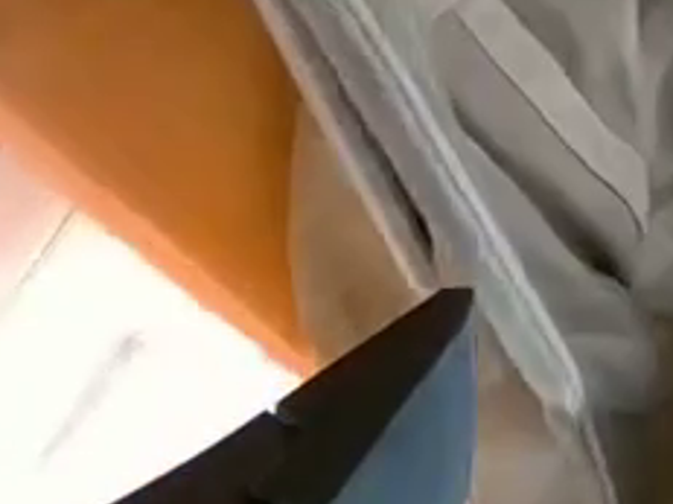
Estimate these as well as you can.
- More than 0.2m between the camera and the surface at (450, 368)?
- no
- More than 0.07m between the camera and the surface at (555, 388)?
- yes
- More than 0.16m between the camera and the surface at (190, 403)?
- yes
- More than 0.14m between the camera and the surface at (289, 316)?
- yes
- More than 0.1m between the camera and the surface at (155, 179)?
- yes
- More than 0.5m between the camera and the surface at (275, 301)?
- no
